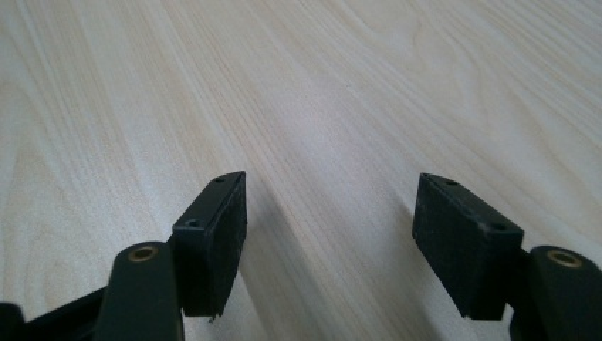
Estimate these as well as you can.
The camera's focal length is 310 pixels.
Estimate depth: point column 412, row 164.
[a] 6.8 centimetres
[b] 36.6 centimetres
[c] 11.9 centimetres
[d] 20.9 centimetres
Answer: c
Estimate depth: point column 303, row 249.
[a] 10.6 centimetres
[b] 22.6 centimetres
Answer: a
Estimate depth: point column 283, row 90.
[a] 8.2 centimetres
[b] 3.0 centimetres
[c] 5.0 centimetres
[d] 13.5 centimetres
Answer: d
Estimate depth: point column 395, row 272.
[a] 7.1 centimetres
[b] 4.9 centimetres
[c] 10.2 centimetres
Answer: c
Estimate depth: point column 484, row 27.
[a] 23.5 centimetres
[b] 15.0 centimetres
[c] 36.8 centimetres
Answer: b
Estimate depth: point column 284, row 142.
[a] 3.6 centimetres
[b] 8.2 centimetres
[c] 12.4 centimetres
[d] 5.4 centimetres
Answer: c
